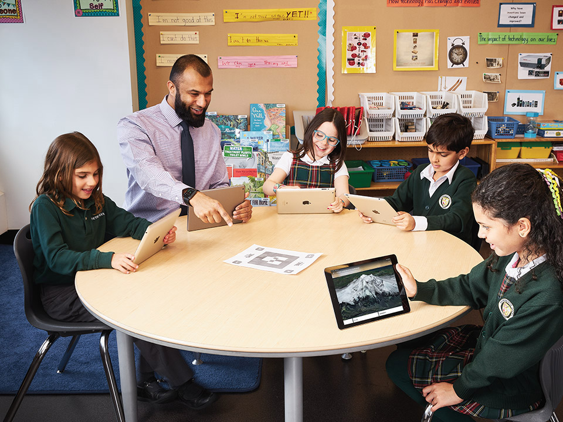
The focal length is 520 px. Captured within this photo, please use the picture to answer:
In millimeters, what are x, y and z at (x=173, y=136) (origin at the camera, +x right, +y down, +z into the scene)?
(-507, -351, 2448)

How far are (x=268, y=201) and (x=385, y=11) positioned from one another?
1684 mm

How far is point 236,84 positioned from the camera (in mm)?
3995

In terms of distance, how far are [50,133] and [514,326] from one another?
3.56 meters

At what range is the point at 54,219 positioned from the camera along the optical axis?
1849mm

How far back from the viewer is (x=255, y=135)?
12.7 feet

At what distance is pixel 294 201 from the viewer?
2374mm

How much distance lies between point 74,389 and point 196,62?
1.51m

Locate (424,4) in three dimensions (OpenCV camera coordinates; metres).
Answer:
(1.08, -1.55, 3.89)

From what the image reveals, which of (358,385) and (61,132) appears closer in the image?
(358,385)

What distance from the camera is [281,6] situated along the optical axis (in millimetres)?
3862

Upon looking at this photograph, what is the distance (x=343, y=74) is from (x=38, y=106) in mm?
2276

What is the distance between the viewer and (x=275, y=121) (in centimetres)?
395

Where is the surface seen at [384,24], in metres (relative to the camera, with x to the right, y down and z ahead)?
(0.78, -1.42, 3.92)

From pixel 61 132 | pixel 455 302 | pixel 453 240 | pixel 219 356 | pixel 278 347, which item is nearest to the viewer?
pixel 278 347

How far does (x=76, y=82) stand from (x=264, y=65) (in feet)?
4.49

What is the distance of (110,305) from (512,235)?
1107 millimetres

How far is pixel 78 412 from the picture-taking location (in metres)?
2.09

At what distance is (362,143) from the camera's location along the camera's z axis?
3.73m

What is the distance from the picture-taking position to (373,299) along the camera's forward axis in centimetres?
140

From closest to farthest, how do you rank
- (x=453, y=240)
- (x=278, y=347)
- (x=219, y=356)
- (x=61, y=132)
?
1. (x=278, y=347)
2. (x=453, y=240)
3. (x=219, y=356)
4. (x=61, y=132)

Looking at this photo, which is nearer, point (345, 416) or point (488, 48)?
point (345, 416)

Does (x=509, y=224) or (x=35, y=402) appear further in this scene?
(x=35, y=402)
